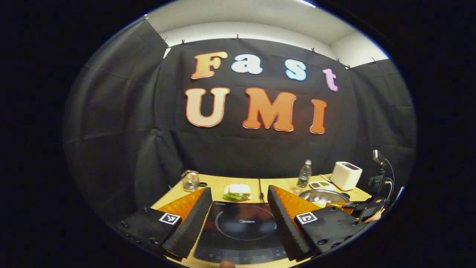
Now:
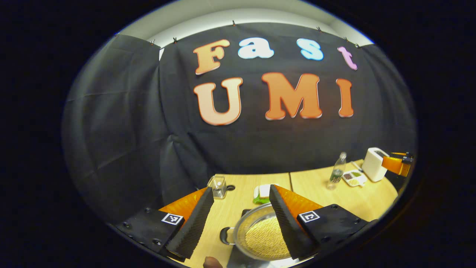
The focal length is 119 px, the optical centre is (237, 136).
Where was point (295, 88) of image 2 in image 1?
[272, 103]
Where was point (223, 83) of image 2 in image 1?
[212, 90]
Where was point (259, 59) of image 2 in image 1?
[248, 74]
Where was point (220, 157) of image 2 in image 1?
[195, 157]
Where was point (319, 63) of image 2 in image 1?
[300, 83]
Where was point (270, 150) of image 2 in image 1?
[242, 156]
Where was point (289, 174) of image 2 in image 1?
[259, 179]
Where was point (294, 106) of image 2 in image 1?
[269, 119]
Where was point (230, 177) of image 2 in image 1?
[203, 176]
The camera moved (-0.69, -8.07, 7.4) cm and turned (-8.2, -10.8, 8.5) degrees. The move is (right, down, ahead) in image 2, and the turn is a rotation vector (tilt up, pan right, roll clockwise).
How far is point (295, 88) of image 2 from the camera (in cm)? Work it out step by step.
Match in image 1: (272, 103)
Lens distortion: too large to triangulate
Depth by eye: about 57.8 cm
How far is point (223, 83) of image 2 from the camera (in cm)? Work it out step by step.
Match in image 1: (212, 90)
Lens distortion: too large to triangulate
Depth by eye: about 65.0 cm
